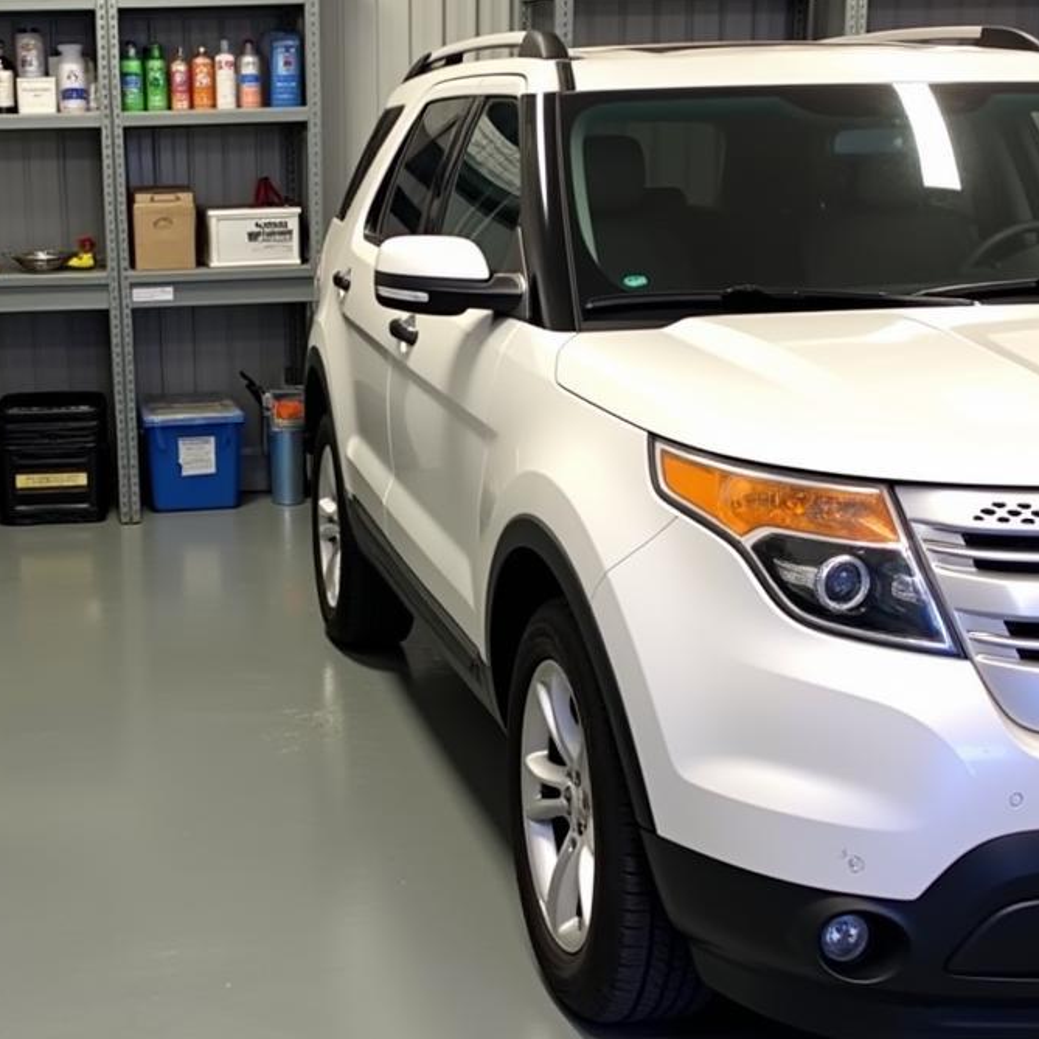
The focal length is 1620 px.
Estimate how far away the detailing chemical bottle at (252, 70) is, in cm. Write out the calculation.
Opposite edges: (249, 40), (252, 109)
True size: about 28.8 cm
Size in pixels = sqrt((252 - 249)^2 + (109 - 40)^2) = 69 px
Depth = focal length * true size / size in pixels = 1620 * 28.8 / 69 = 676.2 cm
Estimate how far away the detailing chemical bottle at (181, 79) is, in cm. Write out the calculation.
Opposite edges: (179, 48), (182, 111)
True size: about 26.3 cm
Size in pixels = sqrt((182 - 179)^2 + (111 - 48)^2) = 63 px
Depth = focal length * true size / size in pixels = 1620 * 26.3 / 63 = 676.3 cm
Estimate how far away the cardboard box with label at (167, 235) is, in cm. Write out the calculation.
Opposite edges: (163, 187), (163, 272)
True size: about 35.8 cm
Size in pixels = 272 - 187 = 85 px
Depth = focal length * true size / size in pixels = 1620 * 35.8 / 85 = 682.3 cm
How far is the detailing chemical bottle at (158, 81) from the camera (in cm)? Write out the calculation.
Opposite edges: (155, 43), (158, 111)
True size: about 28.4 cm
Size in pixels = sqrt((158 - 155)^2 + (111 - 43)^2) = 68 px
Depth = focal length * true size / size in pixels = 1620 * 28.4 / 68 = 676.6 cm
